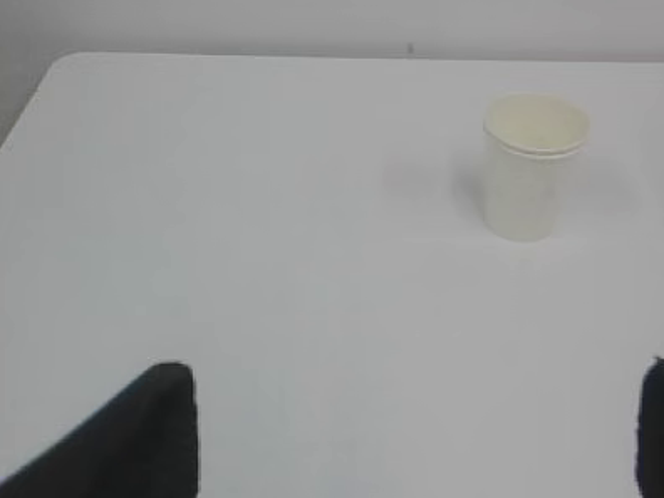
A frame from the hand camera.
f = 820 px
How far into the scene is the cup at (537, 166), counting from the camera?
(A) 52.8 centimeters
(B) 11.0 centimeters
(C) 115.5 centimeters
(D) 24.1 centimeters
(A) 52.8 centimeters

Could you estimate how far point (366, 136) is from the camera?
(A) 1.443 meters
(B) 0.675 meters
(B) 0.675 meters

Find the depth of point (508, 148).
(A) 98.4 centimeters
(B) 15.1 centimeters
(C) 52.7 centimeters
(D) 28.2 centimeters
(C) 52.7 centimeters

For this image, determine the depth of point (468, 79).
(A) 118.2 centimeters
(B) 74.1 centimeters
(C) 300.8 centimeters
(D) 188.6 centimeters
(B) 74.1 centimeters

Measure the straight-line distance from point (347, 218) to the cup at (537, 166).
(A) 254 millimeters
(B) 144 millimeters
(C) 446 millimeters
(B) 144 millimeters

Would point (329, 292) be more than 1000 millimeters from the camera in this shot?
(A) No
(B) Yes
(A) No

